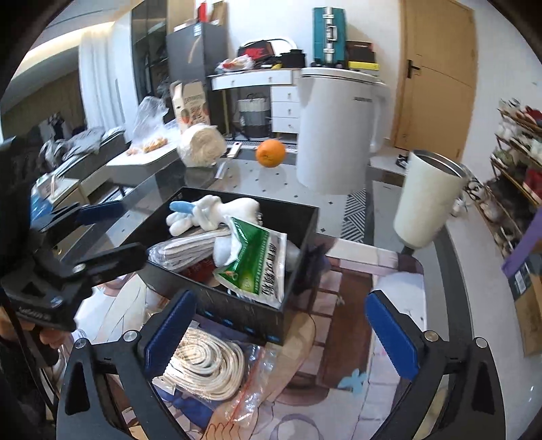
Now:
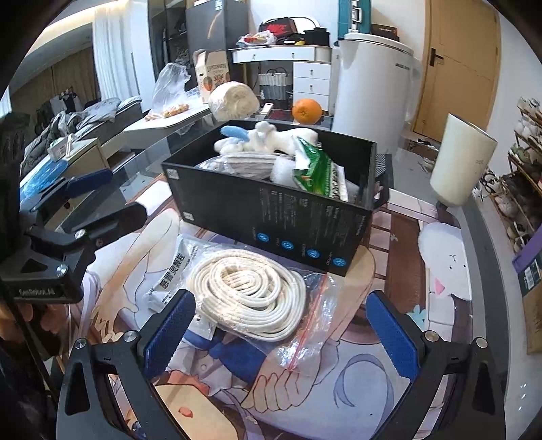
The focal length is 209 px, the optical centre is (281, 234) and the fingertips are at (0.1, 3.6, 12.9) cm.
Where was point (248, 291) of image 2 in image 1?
[196, 361]
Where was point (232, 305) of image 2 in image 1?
[183, 373]
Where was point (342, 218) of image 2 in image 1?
[259, 314]
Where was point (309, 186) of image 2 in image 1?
[234, 280]
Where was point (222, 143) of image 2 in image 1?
[172, 216]
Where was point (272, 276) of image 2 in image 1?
[215, 349]
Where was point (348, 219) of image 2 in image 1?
[263, 314]
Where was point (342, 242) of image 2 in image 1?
[268, 327]
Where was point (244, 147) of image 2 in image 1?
[191, 221]
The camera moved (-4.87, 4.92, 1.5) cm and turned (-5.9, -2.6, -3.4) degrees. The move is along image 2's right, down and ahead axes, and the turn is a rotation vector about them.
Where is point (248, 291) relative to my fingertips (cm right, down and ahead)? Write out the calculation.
Same point in image 1: (196, 361)
Lens distortion: too large to triangulate
Depth by eye ≈ 14.1 cm
Right of the camera ≈ -2.3 cm
Down from the camera ≈ 4.0 cm
From the fingertips = (right, down, depth) - fingertips = (-2.3, 4.0, 14.1) - (0.1, 3.6, 12.9) = (-2.4, 0.4, 1.2) cm
Is that point where the fingertips would close? maybe
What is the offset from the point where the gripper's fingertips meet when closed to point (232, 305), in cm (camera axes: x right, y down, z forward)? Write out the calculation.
Same point in image 1: (183, 373)
Lens distortion: too large to triangulate
Depth by eye ≈ 13.0 cm
Right of the camera ≈ -3.2 cm
Down from the camera ≈ 4.7 cm
From the fingertips = (right, down, depth) - fingertips = (-3.2, 4.7, 13.0) - (0.1, 3.6, 12.9) = (-3.3, 1.1, 0.1) cm
Is that point where the fingertips would close? maybe
